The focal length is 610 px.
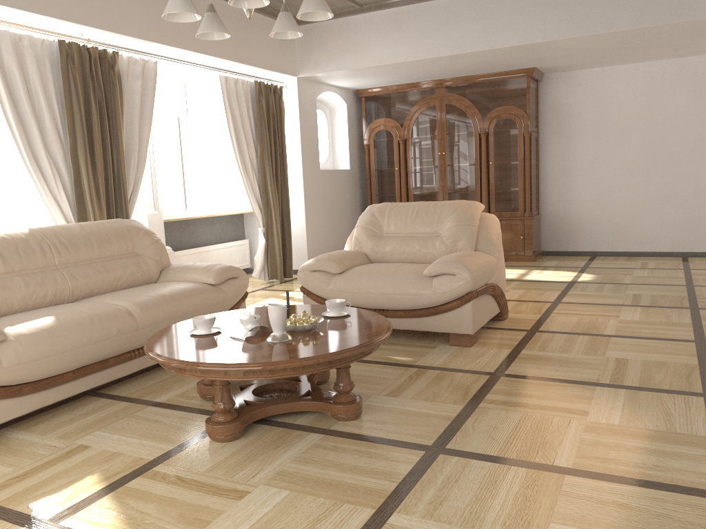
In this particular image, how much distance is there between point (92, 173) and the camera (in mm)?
4649

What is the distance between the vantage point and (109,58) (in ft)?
15.7

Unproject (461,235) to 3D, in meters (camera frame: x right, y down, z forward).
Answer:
(0.77, -0.21, 4.35)

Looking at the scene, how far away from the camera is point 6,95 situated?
4.11m

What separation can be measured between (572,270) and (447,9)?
3.05 m

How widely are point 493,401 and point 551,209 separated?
17.9 ft

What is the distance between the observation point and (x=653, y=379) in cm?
312

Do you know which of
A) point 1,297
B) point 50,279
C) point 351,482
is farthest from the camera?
point 50,279

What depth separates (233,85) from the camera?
20.5 ft

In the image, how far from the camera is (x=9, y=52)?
4.13 m

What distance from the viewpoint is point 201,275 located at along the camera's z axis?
407 centimetres

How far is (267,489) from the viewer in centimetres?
218

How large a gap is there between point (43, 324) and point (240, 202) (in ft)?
15.4

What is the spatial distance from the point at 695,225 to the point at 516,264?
82.6 inches

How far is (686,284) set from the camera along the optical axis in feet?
18.2

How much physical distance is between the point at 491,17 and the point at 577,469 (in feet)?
16.1

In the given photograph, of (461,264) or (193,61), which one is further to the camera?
(193,61)

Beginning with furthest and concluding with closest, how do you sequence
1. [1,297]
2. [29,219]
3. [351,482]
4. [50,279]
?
[29,219] → [50,279] → [1,297] → [351,482]

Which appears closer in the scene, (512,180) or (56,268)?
(56,268)

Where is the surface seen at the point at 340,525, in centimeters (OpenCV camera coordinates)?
(-4, 82, 193)

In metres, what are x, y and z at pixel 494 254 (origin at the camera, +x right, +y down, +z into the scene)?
(1.01, -0.07, 4.36)

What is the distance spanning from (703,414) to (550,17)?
14.0ft

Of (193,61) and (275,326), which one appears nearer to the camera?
(275,326)
